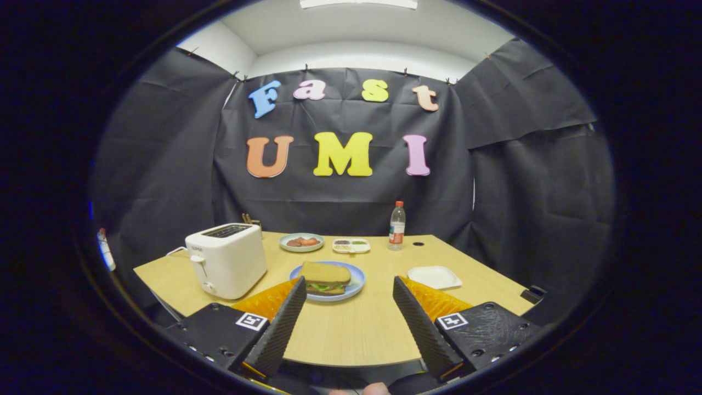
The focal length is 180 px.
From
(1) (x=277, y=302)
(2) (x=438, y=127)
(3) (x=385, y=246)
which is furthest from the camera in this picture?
(2) (x=438, y=127)

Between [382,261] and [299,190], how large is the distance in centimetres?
70.2

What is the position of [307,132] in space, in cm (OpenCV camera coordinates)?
(-31.0, -50.2, 102.6)

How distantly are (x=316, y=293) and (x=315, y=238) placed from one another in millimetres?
450

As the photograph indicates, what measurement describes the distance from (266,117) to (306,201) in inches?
29.30

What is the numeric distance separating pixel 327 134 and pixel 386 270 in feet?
3.10

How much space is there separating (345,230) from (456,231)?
770mm

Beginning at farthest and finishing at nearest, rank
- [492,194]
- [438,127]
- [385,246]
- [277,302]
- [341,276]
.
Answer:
[438,127]
[492,194]
[385,246]
[341,276]
[277,302]

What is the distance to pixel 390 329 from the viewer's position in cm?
22.8

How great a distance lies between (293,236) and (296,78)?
1.29 meters

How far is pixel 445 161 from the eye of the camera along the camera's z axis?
106.3 cm

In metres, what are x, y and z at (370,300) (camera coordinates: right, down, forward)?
(0.032, 0.260, 0.338)

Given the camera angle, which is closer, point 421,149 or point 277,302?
point 277,302

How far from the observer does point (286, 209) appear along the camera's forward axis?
101.7 cm

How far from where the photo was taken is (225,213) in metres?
0.96

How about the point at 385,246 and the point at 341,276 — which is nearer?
the point at 341,276

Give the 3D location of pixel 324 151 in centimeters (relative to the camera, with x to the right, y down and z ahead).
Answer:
(-19.7, -34.7, 104.1)

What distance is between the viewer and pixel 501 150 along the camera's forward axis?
2.418 feet

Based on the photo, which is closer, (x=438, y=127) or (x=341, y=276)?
(x=341, y=276)

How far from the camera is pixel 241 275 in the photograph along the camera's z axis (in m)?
0.30

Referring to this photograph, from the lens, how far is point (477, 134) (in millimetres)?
914

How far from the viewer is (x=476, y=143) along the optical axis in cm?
94.3

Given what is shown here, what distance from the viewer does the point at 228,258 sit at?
27.3 cm
